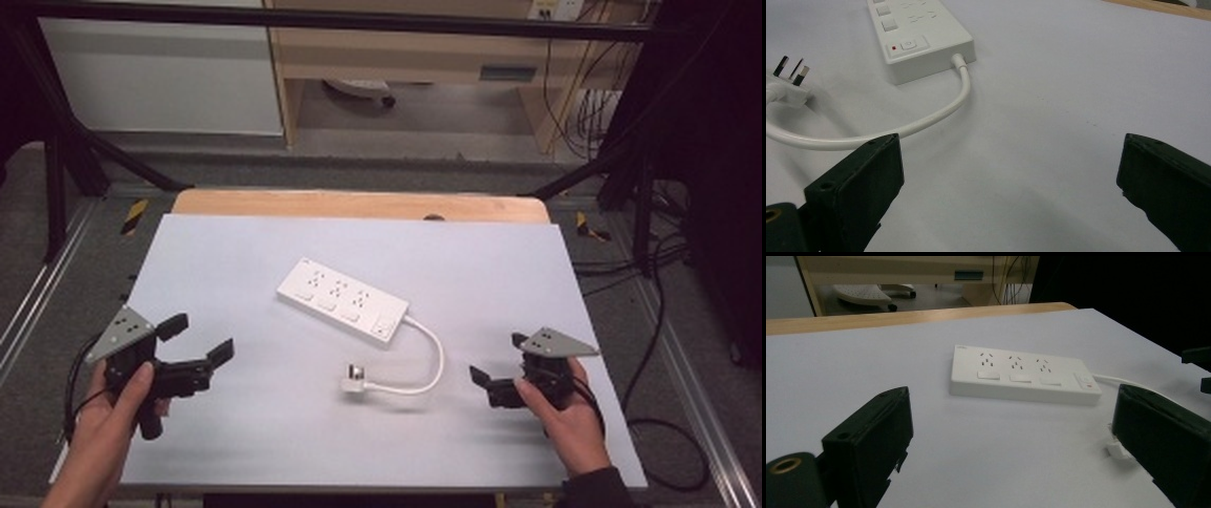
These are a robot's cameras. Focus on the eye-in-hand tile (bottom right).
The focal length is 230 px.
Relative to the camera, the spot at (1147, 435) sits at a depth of 7 centimeters.
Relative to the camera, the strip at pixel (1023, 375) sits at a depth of 32 centimeters.
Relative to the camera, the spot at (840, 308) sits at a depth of 164 centimeters.
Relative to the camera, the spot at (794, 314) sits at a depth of 120 centimeters.
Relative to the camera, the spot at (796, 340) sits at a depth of 33 centimeters.
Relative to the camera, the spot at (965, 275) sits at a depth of 151 centimeters.
